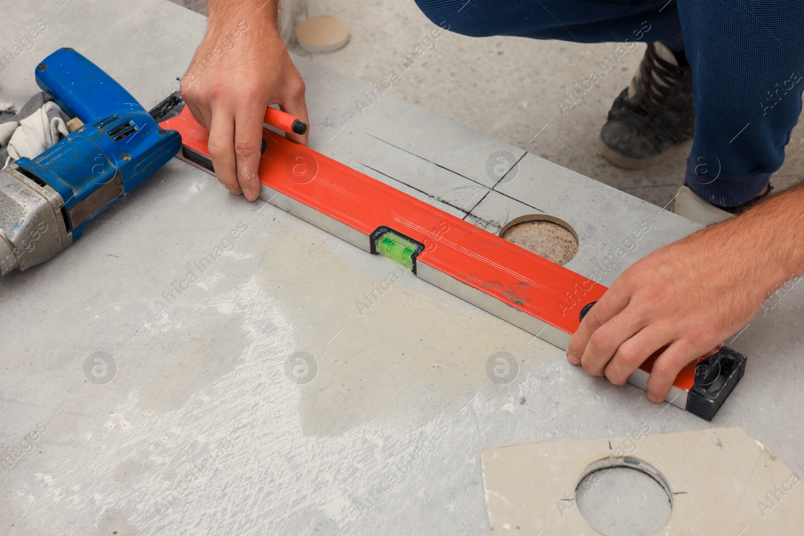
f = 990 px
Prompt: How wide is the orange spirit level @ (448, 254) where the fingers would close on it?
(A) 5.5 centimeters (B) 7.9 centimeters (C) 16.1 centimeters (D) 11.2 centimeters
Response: A

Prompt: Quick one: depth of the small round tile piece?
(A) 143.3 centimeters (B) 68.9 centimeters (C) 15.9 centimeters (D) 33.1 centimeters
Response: A

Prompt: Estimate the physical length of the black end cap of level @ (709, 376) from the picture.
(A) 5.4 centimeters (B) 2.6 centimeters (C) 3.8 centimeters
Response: A

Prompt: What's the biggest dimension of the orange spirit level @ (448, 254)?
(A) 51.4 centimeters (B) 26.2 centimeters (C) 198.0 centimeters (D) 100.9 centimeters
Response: A

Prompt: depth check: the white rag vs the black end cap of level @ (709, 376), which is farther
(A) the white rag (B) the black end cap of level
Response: A

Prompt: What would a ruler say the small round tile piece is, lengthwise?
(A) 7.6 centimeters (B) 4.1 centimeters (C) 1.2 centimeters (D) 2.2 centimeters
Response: A

